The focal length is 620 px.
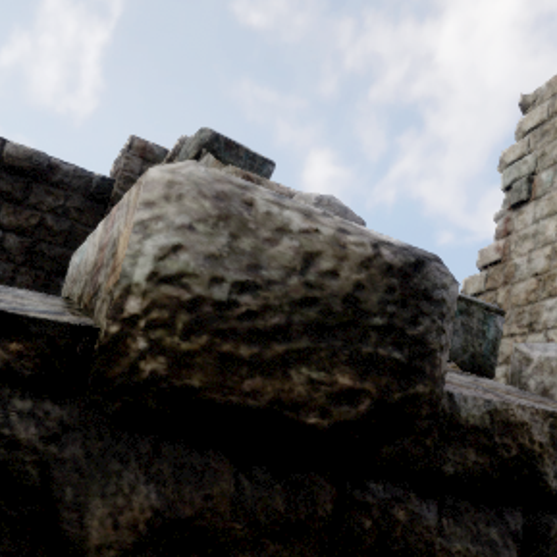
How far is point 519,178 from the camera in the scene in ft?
31.9

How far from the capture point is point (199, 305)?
3.20 ft

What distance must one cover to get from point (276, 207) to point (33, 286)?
31.6 ft

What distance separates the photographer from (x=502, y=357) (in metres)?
8.81

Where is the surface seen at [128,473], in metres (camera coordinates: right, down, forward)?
(-0.24, 0.31, 0.95)

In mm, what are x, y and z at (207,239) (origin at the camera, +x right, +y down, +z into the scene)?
(-115, -56, 1005)

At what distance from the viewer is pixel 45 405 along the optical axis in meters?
0.92

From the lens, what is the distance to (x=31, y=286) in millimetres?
9856

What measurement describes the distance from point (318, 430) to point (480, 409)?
0.46 m

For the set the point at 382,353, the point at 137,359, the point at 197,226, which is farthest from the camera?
the point at 382,353

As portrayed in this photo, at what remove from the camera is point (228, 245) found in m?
1.02

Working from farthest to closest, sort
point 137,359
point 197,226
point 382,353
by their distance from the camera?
point 382,353
point 197,226
point 137,359

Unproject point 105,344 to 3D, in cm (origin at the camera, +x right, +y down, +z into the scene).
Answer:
(-26, 10, 93)

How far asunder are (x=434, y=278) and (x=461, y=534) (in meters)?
0.53

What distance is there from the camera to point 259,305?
1.02 m

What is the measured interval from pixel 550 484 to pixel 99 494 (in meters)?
0.99

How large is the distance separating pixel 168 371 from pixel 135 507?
230mm

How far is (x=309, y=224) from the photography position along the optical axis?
1.10m

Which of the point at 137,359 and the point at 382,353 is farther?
the point at 382,353

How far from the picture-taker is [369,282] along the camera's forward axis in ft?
3.70

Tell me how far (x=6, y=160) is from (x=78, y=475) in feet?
33.3
